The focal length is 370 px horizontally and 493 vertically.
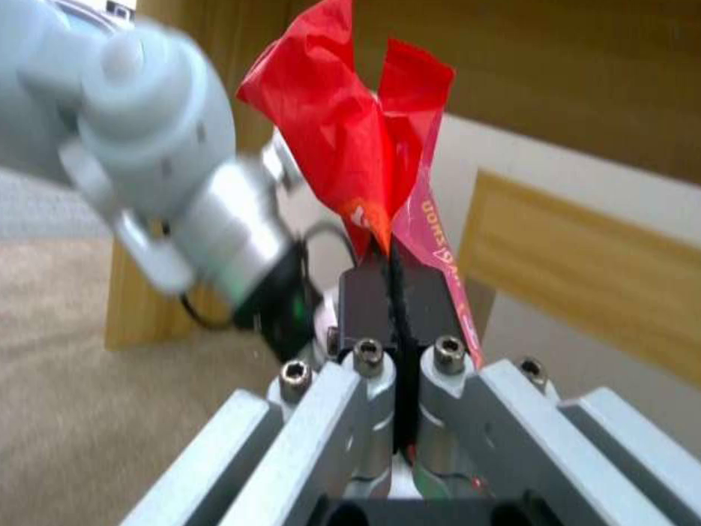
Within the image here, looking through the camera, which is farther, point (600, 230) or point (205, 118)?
point (600, 230)

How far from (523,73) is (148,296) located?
2.753 ft

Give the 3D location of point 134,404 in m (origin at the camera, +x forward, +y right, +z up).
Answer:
(0.690, -0.410, -0.202)

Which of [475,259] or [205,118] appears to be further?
[475,259]

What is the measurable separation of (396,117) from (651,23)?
633 mm

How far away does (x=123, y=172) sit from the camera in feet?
0.68

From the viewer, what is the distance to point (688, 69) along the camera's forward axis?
0.52 meters

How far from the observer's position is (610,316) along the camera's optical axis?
346 mm

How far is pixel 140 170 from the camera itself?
206 millimetres

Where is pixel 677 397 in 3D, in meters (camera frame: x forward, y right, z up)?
(0.791, 0.719, -0.221)

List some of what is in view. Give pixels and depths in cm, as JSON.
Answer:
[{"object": "crumpled red wrapper", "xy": [345, 134], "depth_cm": 12.7}]

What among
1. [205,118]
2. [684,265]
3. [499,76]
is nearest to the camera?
[205,118]

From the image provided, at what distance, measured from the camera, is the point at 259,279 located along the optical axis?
9.19 inches

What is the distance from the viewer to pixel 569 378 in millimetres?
899

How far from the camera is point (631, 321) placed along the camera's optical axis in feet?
1.11

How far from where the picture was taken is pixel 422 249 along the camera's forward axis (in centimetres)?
13.7

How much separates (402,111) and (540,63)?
0.61 m

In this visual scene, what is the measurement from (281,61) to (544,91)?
0.63 m
